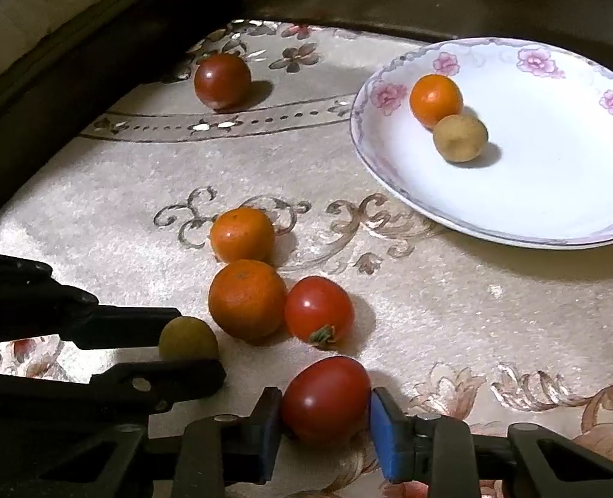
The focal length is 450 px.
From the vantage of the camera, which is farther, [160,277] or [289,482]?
[160,277]

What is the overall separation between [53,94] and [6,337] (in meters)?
0.269

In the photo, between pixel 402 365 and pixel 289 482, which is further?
pixel 402 365

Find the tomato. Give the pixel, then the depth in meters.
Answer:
(325, 398), 0.127 meters

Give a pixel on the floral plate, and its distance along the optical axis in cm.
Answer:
[585,205], 19.0 cm

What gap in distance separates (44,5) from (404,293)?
36.3cm

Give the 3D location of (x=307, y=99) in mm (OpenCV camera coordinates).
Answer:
(0, -106, 302)

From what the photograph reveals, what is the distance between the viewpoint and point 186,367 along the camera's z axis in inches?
6.17

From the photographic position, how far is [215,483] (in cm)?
6.6

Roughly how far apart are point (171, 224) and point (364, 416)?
167 mm

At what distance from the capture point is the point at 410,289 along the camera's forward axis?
194 mm

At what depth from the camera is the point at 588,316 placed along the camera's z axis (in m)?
0.163

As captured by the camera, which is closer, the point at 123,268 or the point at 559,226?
the point at 559,226

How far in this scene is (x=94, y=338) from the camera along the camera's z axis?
0.163 m

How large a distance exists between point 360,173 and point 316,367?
139 millimetres

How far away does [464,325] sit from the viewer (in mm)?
176

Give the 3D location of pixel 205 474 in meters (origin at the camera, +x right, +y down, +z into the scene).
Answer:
(-0.018, 0.039, 0.069)

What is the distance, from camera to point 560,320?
0.166 metres

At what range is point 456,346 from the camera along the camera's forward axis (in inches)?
6.75
